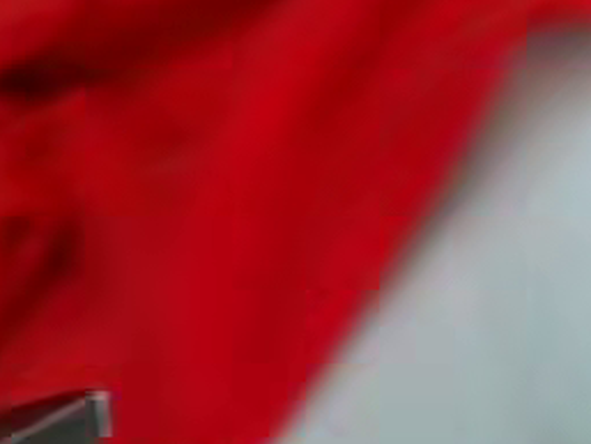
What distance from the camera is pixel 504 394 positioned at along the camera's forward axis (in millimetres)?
124

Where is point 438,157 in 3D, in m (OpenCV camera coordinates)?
(0.022, -0.010, 0.139)

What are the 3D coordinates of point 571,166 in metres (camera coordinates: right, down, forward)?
(0.040, -0.008, 0.130)

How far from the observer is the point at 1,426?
0.273ft

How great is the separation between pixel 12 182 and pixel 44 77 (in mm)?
28

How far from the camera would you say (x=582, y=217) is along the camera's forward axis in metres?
0.13

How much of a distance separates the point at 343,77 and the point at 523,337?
0.167ft

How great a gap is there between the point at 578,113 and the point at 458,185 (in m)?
0.02

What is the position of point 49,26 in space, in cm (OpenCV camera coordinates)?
(-4.9, -3.9, 19.3)

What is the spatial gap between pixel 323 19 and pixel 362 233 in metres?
0.03

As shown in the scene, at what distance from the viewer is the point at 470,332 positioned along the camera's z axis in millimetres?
130

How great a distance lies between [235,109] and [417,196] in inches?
1.31

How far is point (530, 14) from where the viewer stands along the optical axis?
13.6cm

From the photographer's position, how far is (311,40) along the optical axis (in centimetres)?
14.6

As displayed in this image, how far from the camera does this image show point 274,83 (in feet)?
0.48

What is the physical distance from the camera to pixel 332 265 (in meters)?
0.14

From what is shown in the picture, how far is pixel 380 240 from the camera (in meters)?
0.14
